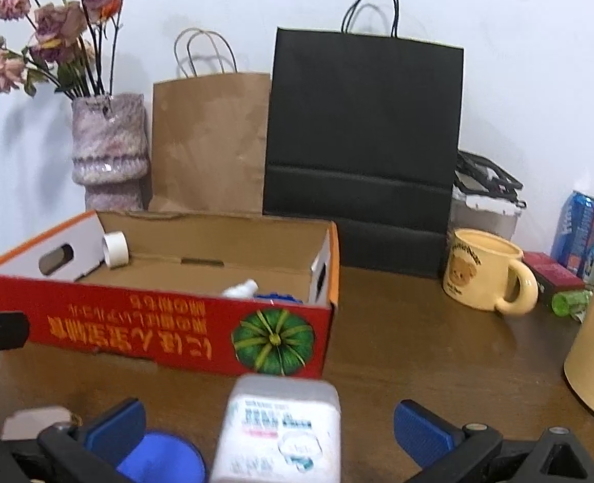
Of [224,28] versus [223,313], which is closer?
[223,313]

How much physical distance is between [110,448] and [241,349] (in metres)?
0.18

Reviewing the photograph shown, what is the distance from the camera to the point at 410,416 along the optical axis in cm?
11.6

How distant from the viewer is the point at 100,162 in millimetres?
539

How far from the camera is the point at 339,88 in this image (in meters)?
0.48

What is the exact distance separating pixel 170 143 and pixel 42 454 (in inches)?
22.97

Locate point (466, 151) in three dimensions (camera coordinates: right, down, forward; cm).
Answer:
(27.5, -15.6, 57.1)

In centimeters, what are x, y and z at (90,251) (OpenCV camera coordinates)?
(-26.9, 0.4, 45.0)

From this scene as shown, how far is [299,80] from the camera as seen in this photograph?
48.2 centimetres

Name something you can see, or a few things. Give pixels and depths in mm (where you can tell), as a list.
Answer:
- clear labelled container (278, 440)
- red cardboard box (168, 327): 265 mm
- yellow bear mug (483, 278): 421 mm
- blue disc (163, 470): 168 mm
- small white bottle (242, 291)
- white tape roll (115, 249): 445 mm

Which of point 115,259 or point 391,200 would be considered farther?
point 391,200

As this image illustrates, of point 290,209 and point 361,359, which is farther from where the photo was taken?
point 290,209

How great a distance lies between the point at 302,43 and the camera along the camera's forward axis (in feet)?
1.54

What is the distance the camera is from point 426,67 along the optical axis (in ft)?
1.46

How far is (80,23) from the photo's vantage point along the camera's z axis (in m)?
0.42

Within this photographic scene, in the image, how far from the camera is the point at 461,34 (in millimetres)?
513

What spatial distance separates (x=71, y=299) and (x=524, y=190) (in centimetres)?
66.2

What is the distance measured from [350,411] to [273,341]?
0.07m
